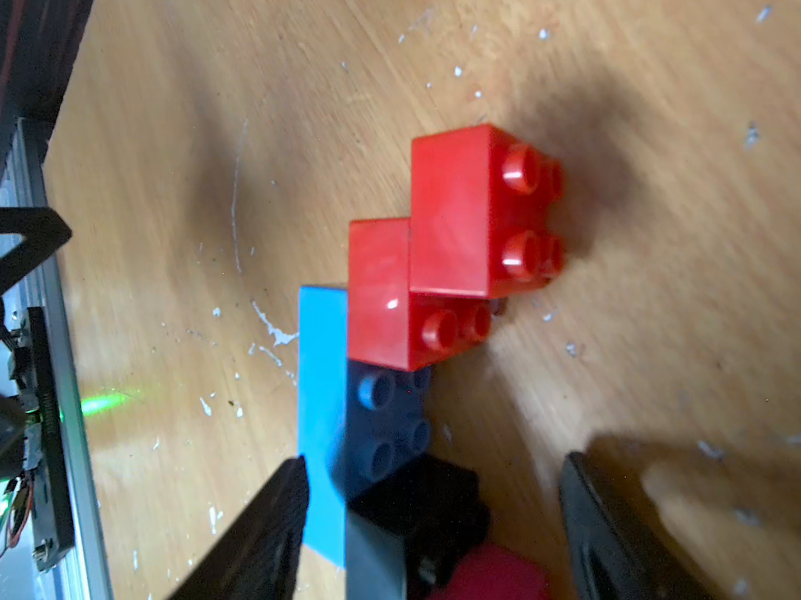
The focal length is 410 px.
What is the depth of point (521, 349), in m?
0.104
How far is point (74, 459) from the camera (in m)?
0.315
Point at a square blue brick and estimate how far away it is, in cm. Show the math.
Pixel: (365, 432)
Endpoints: (298, 426), (429, 427)
Size in the image = sqrt((429 - 298)^2 + (427 - 426)^2) = 131 px
Physical size ≈ 3.6 cm
Distance = focal length * physical size / size in the image = 410 * 3.6 / 131 = 11.3 cm
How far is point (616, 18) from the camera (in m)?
0.092
